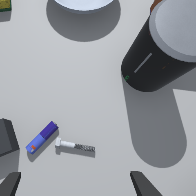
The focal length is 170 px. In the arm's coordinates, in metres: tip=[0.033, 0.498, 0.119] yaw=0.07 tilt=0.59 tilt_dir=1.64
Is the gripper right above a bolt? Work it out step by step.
Bolt: pixel (73, 145)
Spot straight below the gripper: (75, 155)
Error right in the image ≈ -0.002 m
Error up in the image ≈ 0.013 m
Image right, in the arm's axes = (cos(yaw), sin(yaw)) = (cos(0.07), sin(0.07)) = (0.998, 0.070)
Image up, in the arm's axes = (-sin(yaw), cos(yaw)) = (-0.070, 0.998)
Move = error right * image right + error up * image up = -0.002 * (0.998, 0.070) + 0.013 * (-0.070, 0.998) = (-0.003, 0.013) m
Target = tip + move = (0.033, 0.498) + (-0.003, 0.013) = (0.030, 0.511) m
Length of the move = sqrt((-0.003)^2 + 0.013^2) = 0.013 m
Lined up (within 0.02 m)? 0.013 < 0.02, so yes
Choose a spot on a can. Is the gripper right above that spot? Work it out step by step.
Can: pixel (173, 43)
Spot straight below the gripper: (75, 155)
Error right in the image ≈ 0.091 m
Error up in the image ≈ 0.106 m
Image right, in the arm's axes = (cos(yaw), sin(yaw)) = (cos(0.07), sin(0.07)) = (0.998, 0.070)
Image up, in the arm's axes = (-sin(yaw), cos(yaw)) = (-0.070, 0.998)
Move = error right * image right + error up * image up = 0.091 * (0.998, 0.070) + 0.106 * (-0.070, 0.998) = (0.083, 0.112) m
Target = tip + move = (0.033, 0.498) + (0.083, 0.112) = (0.116, 0.610) m
Length of the move = sqrt(0.083^2 + 0.112^2) = 0.139 m
Lined up (within 0.02 m)? 0.139 >= 0.02, so no
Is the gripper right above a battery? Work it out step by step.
Battery: pixel (41, 137)
Spot straight below the gripper: (75, 155)
Error right in the image ≈ -0.044 m
Error up in the image ≈ 0.023 m
Image right, in the arm's axes = (cos(yaw), sin(yaw)) = (cos(0.07), sin(0.07)) = (0.998, 0.070)
Image up, in the arm's axes = (-sin(yaw), cos(yaw)) = (-0.070, 0.998)
Move = error right * image right + error up * image up = -0.044 * (0.998, 0.070) + 0.023 * (-0.070, 0.998) = (-0.046, 0.020) m
Target = tip + move = (0.033, 0.498) + (-0.046, 0.020) = (-0.013, 0.518) m
Length of the move = sqrt((-0.046)^2 + 0.020^2) = 0.050 m
Lined up (within 0.02 m)? 0.050 >= 0.02, so no
